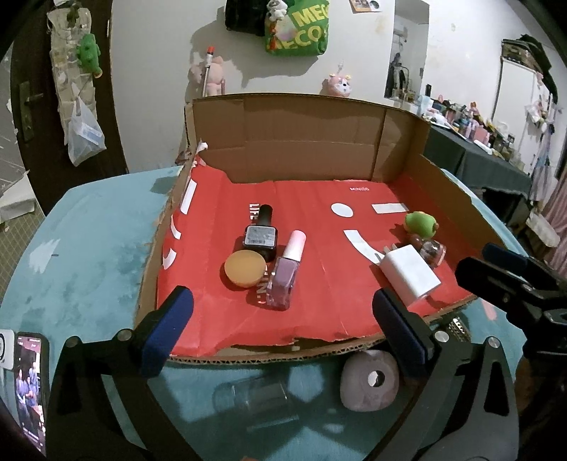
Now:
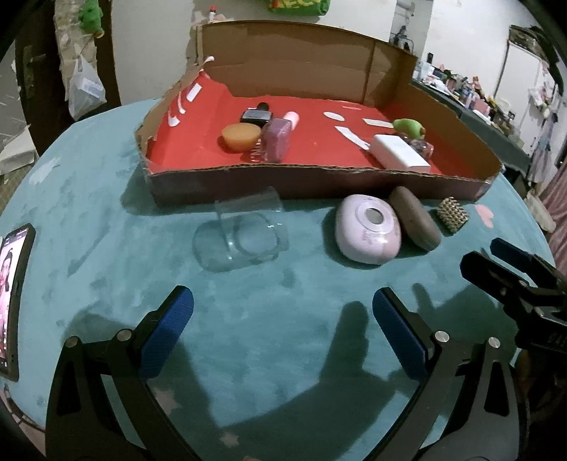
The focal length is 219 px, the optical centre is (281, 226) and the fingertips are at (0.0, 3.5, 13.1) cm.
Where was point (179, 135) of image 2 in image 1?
[178, 278]
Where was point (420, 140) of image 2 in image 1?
[431, 241]
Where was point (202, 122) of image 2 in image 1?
[201, 246]
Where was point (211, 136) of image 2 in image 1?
[213, 264]
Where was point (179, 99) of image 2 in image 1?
[172, 221]
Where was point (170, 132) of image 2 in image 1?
[167, 279]
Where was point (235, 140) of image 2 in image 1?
[239, 280]
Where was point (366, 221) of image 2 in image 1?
[367, 387]
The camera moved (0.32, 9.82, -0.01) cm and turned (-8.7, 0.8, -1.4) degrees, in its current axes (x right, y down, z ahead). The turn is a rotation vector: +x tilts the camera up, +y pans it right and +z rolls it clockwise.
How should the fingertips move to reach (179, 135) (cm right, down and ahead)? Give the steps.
In image 1: (178, 278)
Lens distortion: too large to triangulate
Depth by eye ~ 17.2 cm
Right of the camera ~ -9.3 cm
Down from the camera ~ -8.2 cm
From the fingertips = (right, down, depth) - fingertips = (-9.3, -8.2, 17.2) - (0.0, 3.5, 13.1) = (-9.3, -11.7, 4.1) cm
Would the fingertips close on that exact spot? no
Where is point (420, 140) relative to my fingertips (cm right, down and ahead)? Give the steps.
In image 1: (431, 241)
Lens distortion: too large to triangulate
Depth by eye ~ 21.8 cm
Right of the camera ~ 17.2 cm
Down from the camera ~ -10.6 cm
From the fingertips = (right, down, depth) - fingertips = (17.2, -10.6, 21.8) - (0.0, 3.5, 13.1) = (17.2, -14.1, 8.7) cm
Would the fingertips close on that exact spot? no
